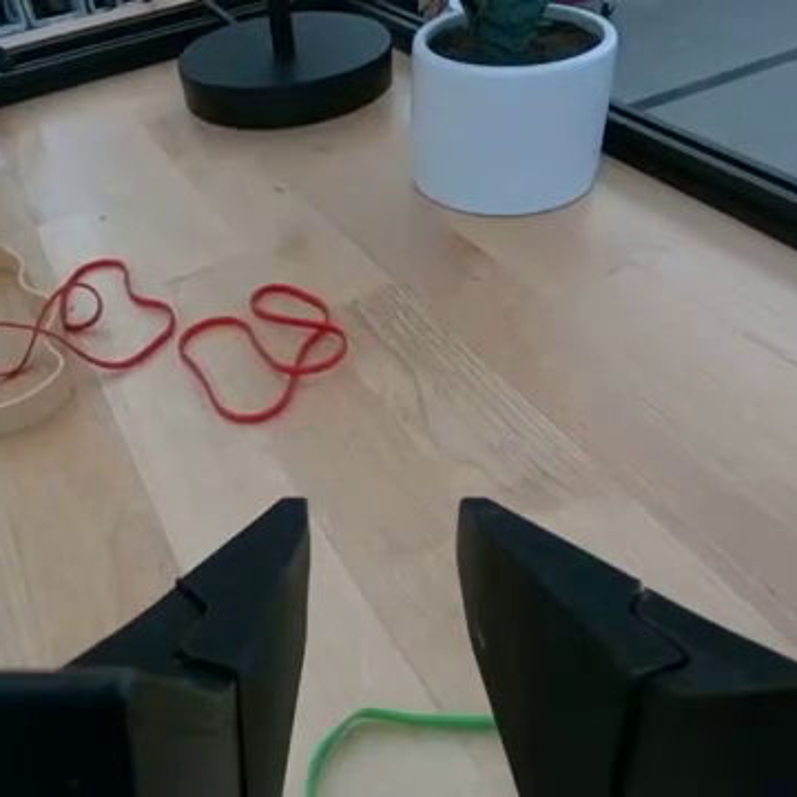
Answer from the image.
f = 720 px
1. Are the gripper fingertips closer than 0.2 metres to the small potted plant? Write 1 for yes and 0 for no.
0
